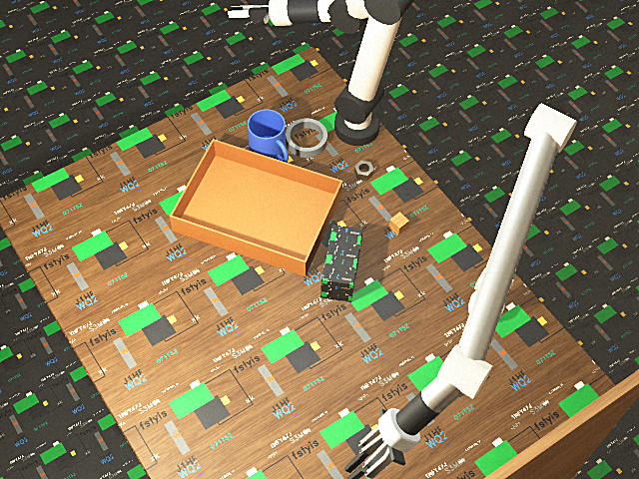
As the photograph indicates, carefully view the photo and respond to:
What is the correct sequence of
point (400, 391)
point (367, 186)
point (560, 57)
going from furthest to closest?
point (560, 57), point (367, 186), point (400, 391)

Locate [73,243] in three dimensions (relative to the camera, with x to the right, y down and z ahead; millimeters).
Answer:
(-525, 10, 1999)

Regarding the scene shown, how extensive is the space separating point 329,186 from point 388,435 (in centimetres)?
81.1

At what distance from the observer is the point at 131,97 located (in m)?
3.088

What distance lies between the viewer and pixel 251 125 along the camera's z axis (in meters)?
2.087

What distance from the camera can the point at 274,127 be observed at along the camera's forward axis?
6.970ft

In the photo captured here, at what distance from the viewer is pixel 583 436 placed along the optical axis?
5.852ft

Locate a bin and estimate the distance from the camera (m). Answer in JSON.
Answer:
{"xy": [257, 207], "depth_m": 2.054}

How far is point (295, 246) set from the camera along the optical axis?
2003 mm

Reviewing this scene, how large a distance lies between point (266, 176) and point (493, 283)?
2.871 feet

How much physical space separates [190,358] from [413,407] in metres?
0.650

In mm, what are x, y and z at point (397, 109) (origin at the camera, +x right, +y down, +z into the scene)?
(258, -429, 3085)

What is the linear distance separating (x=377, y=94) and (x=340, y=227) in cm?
33.1

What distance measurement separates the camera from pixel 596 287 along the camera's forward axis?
2.746 metres

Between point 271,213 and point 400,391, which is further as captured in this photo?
point 271,213

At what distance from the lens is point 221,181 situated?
208.9 centimetres

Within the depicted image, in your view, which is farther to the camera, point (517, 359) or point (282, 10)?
point (282, 10)

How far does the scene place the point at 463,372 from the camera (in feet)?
4.254
